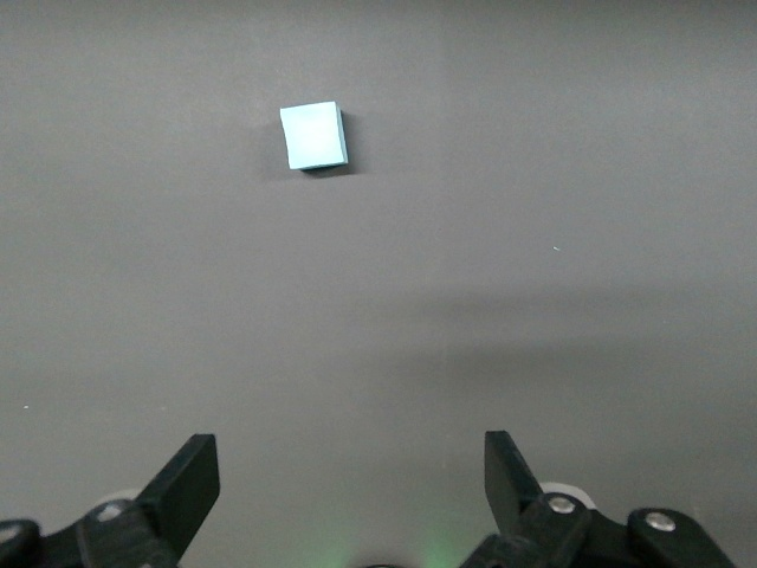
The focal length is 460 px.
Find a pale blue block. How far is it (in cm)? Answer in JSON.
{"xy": [314, 130], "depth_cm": 47.3}
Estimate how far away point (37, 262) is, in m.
0.559
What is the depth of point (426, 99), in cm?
51.4
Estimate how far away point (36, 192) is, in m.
0.540
